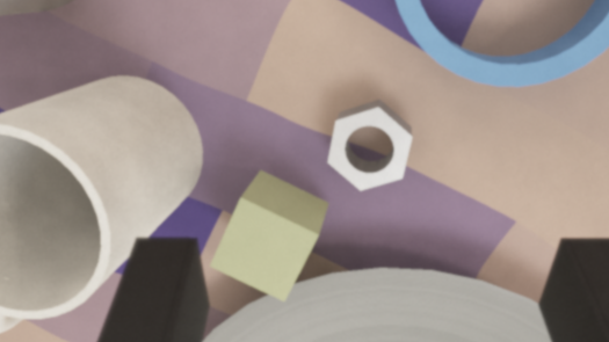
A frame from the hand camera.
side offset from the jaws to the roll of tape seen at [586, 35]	3.4 in right
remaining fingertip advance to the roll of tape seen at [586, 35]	4.6 in
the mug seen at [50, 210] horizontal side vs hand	left
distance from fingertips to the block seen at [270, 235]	4.9 in
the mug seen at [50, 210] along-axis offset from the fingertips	4.2 in
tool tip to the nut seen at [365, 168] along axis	4.6 in
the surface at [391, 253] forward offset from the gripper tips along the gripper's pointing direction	4.3 in
